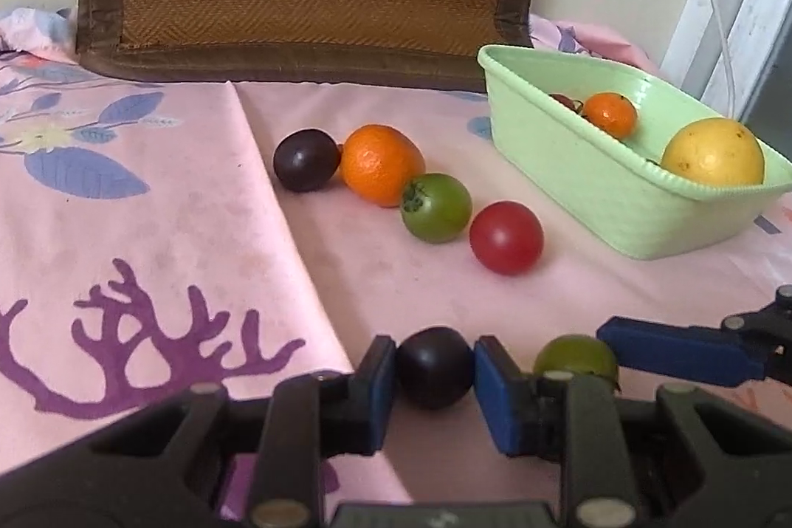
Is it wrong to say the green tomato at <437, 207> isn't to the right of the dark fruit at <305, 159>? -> yes
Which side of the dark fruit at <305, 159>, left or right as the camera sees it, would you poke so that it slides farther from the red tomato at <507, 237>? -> right
